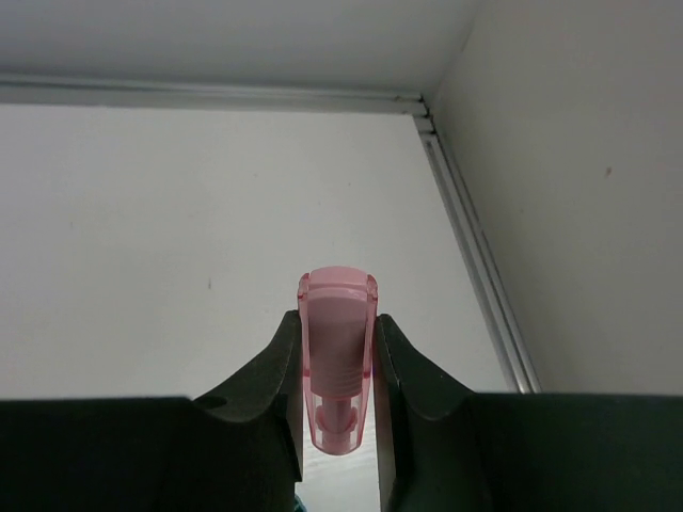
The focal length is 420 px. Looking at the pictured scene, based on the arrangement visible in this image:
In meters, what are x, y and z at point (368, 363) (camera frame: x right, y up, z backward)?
(0.007, -0.036, -0.148)

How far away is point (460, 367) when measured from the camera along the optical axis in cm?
40.9

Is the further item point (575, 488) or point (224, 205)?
point (224, 205)

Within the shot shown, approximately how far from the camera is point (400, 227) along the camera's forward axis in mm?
468

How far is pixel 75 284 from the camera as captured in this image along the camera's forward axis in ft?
1.16

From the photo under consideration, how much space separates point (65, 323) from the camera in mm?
339

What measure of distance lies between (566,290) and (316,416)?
35.5 centimetres

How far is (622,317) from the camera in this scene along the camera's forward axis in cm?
37.2

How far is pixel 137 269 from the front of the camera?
374mm

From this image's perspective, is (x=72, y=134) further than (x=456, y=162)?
No

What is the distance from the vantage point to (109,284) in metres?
0.36

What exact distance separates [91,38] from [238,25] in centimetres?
15.5

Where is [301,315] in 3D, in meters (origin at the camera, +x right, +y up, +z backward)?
(-0.016, -0.018, -0.138)

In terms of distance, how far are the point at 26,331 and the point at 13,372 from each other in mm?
33

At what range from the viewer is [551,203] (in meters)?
0.44

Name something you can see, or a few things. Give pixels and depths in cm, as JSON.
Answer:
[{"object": "translucent pink plastic stick", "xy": [337, 368], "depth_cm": 14.6}]

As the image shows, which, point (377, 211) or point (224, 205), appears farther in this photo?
point (377, 211)

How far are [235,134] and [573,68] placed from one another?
0.35m
